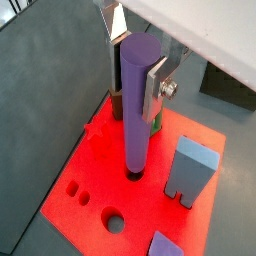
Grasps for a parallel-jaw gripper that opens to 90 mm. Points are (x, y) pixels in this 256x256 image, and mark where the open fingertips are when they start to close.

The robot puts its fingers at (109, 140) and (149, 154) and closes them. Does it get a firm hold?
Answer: No

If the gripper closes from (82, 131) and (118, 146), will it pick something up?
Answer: Yes

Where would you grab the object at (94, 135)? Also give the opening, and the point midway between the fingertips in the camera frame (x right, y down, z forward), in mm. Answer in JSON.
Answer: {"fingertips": [[84, 149], [115, 131]], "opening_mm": 57, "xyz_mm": [-42, 14, 267]}

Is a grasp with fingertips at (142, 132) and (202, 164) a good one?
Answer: No

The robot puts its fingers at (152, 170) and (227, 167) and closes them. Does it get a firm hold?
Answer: Yes

